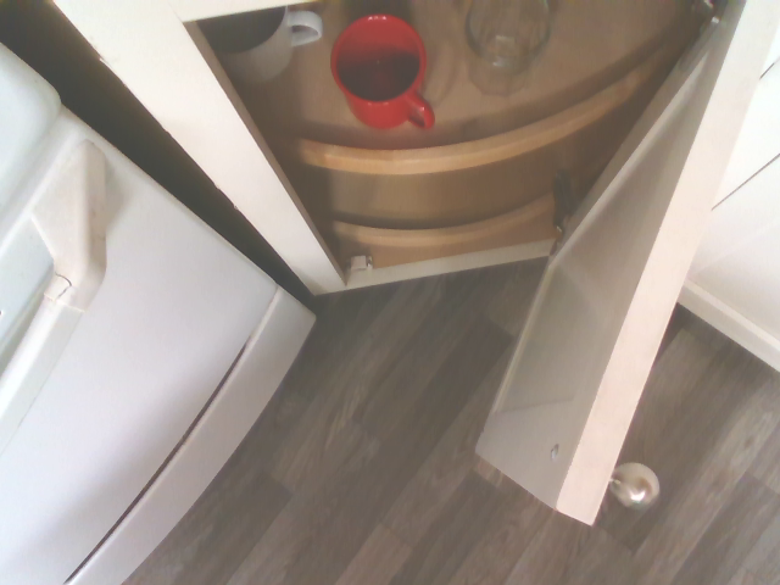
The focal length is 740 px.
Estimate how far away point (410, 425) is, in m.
1.13
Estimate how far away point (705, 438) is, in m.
1.11
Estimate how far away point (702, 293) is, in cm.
100.6
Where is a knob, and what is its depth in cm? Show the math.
Location: (631, 485)
Endpoints: (633, 462), (633, 508)
Size in pixels = 508 − 462 = 46 px
Physical size ≈ 6.6 cm
Depth = focal length × physical size / size in pixels = 740 × 6.6 / 46 = 106.2 cm
